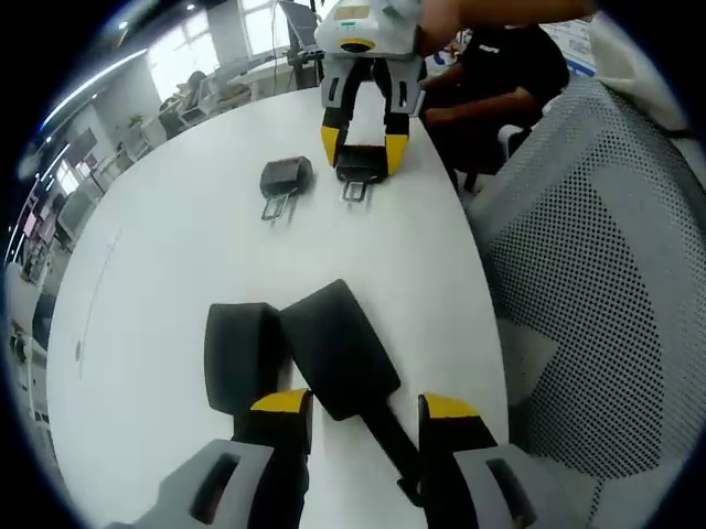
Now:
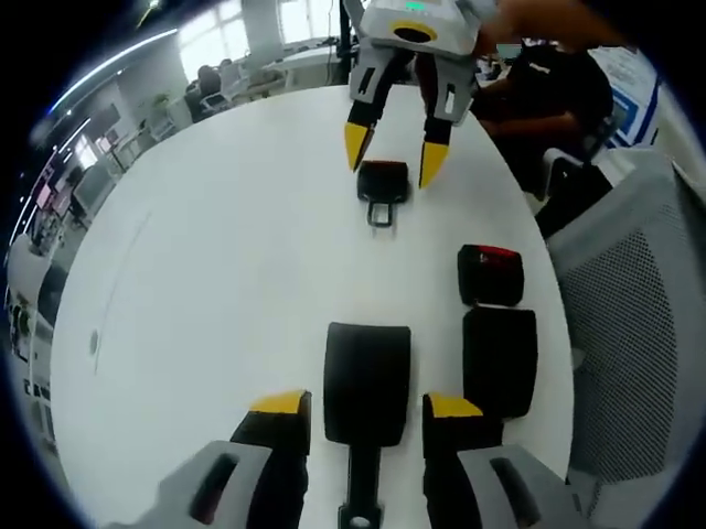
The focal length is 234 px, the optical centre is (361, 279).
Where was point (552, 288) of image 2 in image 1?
[457, 265]
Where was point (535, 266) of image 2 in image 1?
[435, 243]
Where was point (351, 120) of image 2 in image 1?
moved
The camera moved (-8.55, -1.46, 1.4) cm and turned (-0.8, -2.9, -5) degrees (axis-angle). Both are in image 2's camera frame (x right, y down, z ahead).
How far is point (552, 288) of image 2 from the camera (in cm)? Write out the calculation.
In image 1: (457, 265)
Lens distortion: too large to triangulate
Depth ~ 16.1 cm
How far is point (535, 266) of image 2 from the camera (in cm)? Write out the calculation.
In image 1: (435, 243)
Lens distortion: too large to triangulate
Depth ~ 17.2 cm
